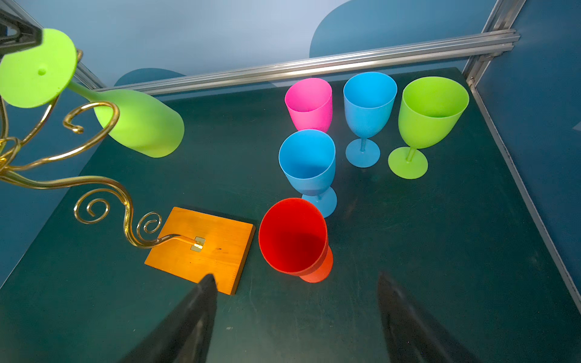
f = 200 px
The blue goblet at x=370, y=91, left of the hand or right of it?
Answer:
I'm going with right.
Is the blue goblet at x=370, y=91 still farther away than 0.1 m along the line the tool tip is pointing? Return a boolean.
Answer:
True
